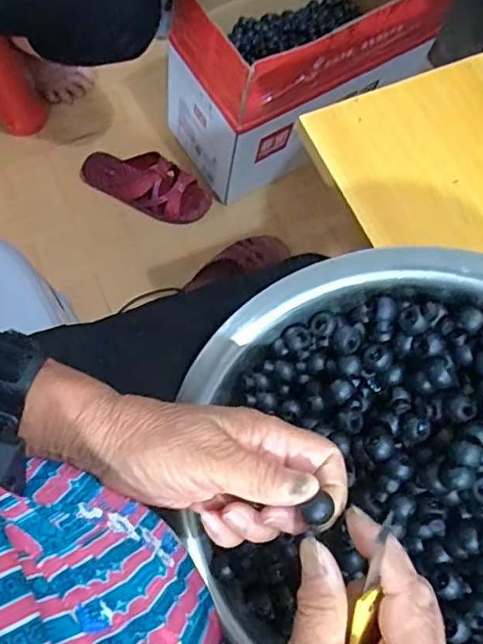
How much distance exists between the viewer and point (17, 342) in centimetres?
28.8

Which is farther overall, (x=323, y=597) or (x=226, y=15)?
(x=226, y=15)

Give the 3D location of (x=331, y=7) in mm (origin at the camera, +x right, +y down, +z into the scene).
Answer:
(152, -552, 1041)

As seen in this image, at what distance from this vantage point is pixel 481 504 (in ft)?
1.11

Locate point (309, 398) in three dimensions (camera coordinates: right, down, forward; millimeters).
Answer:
(44, 52, 379)

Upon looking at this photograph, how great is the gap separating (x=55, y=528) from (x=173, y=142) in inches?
36.38

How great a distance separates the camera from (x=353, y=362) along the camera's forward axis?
37.0 centimetres

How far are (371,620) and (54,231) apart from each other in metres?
0.87

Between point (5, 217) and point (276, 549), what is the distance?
2.711ft

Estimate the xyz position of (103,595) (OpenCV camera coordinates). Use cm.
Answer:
(-6.0, 11.9, 23.5)

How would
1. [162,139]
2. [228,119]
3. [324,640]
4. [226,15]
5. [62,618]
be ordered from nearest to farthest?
1. [62,618]
2. [324,640]
3. [228,119]
4. [226,15]
5. [162,139]

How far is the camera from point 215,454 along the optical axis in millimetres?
275

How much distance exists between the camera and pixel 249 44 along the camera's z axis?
0.94m

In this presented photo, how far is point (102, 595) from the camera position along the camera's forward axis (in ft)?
0.77

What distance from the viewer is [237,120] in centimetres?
82.8

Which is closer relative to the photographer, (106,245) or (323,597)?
(323,597)

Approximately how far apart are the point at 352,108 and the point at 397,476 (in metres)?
0.31

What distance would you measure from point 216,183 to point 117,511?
0.78 meters

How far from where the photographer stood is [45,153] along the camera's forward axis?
102.6 cm

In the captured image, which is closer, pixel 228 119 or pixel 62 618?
pixel 62 618

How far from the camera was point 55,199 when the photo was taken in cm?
100.4

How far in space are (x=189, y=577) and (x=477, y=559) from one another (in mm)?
171

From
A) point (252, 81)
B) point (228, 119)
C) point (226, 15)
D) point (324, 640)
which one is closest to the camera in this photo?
point (324, 640)
